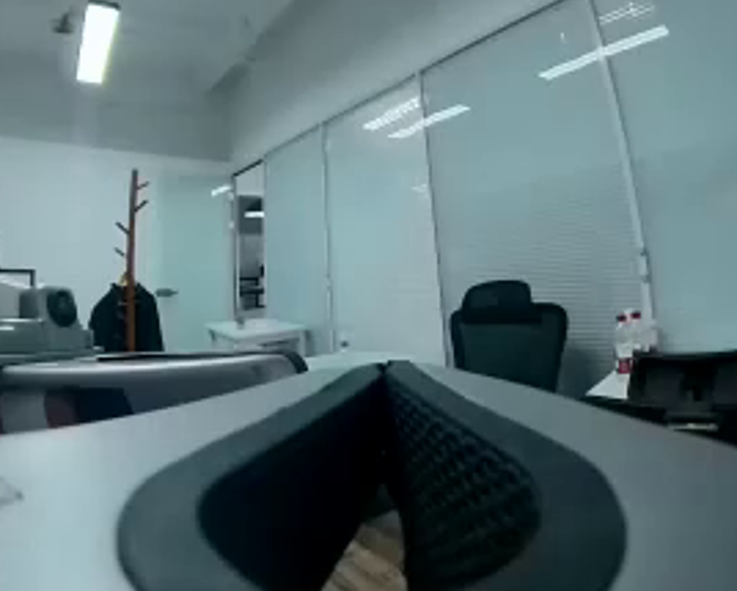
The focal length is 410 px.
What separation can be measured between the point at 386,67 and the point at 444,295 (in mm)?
1580

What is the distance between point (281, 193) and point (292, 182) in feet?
0.720

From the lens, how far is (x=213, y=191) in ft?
15.436

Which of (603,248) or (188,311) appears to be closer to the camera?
(603,248)

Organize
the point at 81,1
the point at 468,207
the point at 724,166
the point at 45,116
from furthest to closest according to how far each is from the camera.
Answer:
the point at 45,116
the point at 81,1
the point at 468,207
the point at 724,166

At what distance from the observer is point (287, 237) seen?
12.484ft

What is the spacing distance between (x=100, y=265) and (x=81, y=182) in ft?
2.901

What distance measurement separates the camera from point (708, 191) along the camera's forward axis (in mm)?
1267

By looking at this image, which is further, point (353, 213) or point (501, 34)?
point (353, 213)

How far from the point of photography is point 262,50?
375.7 cm

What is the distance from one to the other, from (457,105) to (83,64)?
2.931 m

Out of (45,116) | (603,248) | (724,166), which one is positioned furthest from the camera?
(45,116)

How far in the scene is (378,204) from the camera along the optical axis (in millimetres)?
2768

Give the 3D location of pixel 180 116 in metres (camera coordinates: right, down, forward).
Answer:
(-2.267, -1.986, 4.362)

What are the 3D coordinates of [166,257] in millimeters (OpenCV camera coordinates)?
(-2247, -347, 4453)

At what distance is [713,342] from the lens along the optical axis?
4.465ft

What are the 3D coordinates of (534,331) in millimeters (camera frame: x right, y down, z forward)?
(690, 170, 1706)

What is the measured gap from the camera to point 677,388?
750 millimetres

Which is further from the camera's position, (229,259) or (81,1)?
(229,259)

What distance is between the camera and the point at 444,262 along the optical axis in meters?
2.398

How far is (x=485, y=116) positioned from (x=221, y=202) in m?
3.657

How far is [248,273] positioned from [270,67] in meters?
2.314

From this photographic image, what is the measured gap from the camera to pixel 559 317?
1.639m
